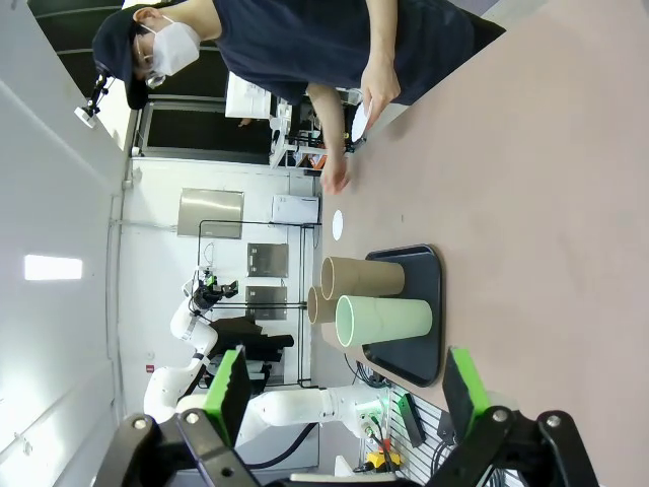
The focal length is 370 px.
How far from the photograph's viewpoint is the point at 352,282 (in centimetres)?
68.7

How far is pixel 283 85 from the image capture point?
0.89 meters

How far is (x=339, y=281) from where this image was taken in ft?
2.22

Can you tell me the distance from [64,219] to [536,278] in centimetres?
356.3

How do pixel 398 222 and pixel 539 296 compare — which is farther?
pixel 398 222

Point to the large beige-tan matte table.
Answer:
(548, 203)

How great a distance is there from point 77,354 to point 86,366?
24.2 centimetres

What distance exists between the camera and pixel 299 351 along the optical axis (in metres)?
4.59

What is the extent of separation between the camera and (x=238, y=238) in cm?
451.4

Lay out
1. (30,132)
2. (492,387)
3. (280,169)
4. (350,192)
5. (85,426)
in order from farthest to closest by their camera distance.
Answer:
(280,169) > (85,426) > (30,132) > (350,192) > (492,387)

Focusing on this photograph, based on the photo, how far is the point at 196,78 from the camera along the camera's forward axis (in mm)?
4528

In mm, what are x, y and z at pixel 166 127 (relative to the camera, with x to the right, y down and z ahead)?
(-2150, -1730, 4384)

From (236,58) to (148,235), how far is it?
4043 millimetres

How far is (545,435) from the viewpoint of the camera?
8.1cm

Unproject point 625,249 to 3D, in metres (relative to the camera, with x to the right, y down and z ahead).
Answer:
(0.306, -0.007, 0.283)

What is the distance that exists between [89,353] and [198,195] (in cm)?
235.3

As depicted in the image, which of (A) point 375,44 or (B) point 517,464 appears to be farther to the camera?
(A) point 375,44

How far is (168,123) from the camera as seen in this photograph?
4.40 metres
